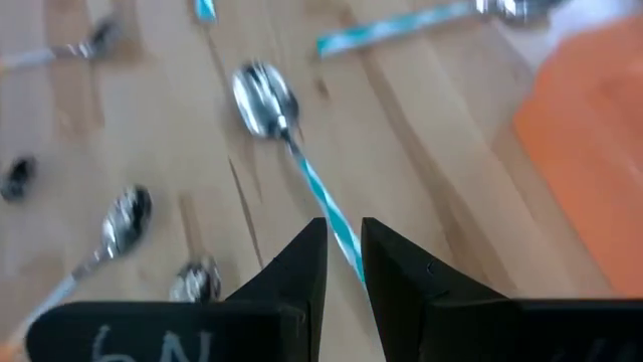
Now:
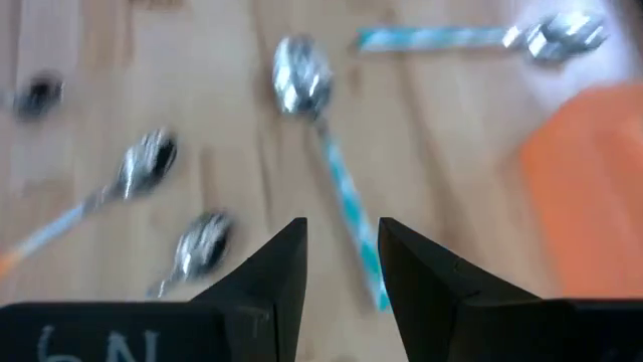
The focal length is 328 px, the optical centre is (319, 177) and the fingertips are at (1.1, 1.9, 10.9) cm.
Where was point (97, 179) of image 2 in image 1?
[85, 246]
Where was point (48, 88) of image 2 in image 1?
[25, 168]
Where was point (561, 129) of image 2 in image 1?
[546, 90]
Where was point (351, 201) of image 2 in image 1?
[339, 216]
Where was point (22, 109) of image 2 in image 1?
[4, 193]
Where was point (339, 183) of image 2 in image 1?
[323, 198]
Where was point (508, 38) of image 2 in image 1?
[480, 3]
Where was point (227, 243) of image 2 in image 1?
[214, 285]
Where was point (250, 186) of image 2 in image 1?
[232, 221]
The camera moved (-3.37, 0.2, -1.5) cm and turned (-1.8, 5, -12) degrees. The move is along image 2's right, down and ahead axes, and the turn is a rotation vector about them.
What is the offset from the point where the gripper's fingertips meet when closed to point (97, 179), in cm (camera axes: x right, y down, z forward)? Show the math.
In image 1: (85, 246)
Lens distortion: small
Corrected for the turn = (85, 246) rotated by (1.8, -5, 12) degrees = (31, 183)
Parallax in x = 31 - 97 = -66 px
Pixels from centre = 31 - 319 = -288 px
Depth = (focal length * move right - pixels from centre * move ahead) / parallax = (328 * (-3.37) - (-288) * (-1.5)) / (-66) = (-1105.36 - 432) / (-66) = -1537.36 / (-66) = 23.3 cm
Right of the camera ~ -16.0 cm
Down from the camera ~ 0.1 cm
From the fingertips = (right, down, depth) - fingertips = (-16.0, 0.1, 23.3) - (1.1, 1.9, 10.9) = (-17.1, -1.8, 12.4) cm
Between the fingers? no
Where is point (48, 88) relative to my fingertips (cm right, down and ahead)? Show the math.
In image 1: (25, 168)
Lens distortion: small
Corrected for the turn = (25, 168) rotated by (1.8, -5, 12) degrees = (-22, 87)
Parallax in x = -22 - 48 = -70 px
Pixels from centre = -22 - 319 = -341 px
Depth = (focal length * move right - pixels from centre * move ahead) / parallax = (328 * (-3.37) - (-341) * (-1.5)) / (-70) = (-1105.36 - 511.5) / (-70) = -1616.86 / (-70) = 23.1 cm
Right of the camera ~ -19.4 cm
Down from the camera ~ -6.3 cm
From the fingertips = (right, down, depth) - fingertips = (-19.4, -6.3, 23.1) - (1.1, 1.9, 10.9) = (-20.5, -8.2, 12.2) cm
Between the fingers? no
